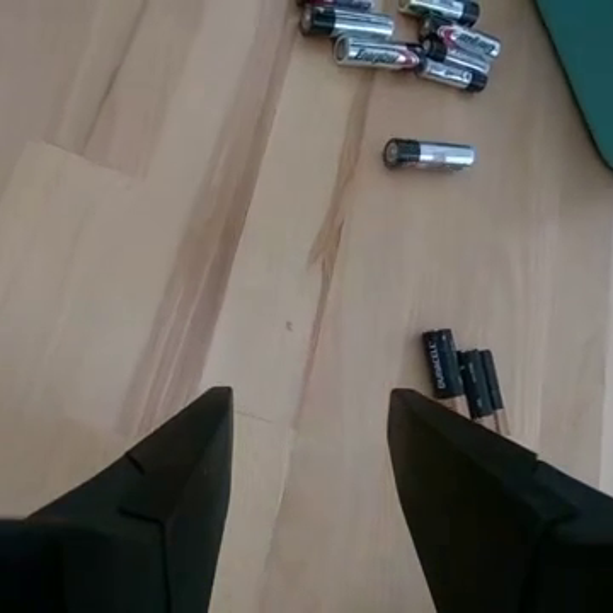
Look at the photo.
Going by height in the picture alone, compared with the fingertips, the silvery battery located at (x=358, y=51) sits higher.
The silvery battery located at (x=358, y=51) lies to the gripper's right.
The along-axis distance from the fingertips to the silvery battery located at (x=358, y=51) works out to 21cm.
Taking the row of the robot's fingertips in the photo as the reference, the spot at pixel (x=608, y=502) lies below it.
